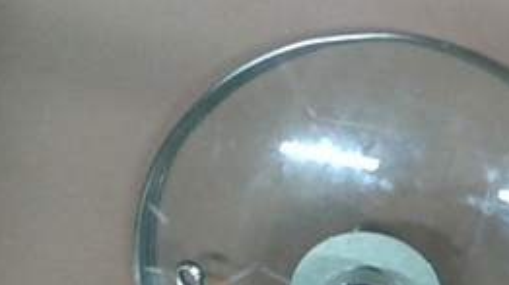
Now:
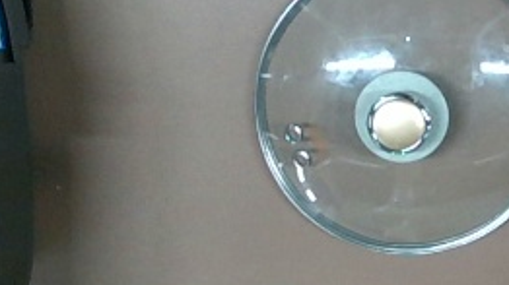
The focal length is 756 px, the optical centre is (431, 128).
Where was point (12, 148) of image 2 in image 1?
out of view
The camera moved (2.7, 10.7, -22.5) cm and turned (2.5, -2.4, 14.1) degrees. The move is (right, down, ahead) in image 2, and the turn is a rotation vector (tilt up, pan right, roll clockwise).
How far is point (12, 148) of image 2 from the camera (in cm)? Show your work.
Match in image 1: out of view, so can't triangulate
Depth by eye ~ 55.4 cm
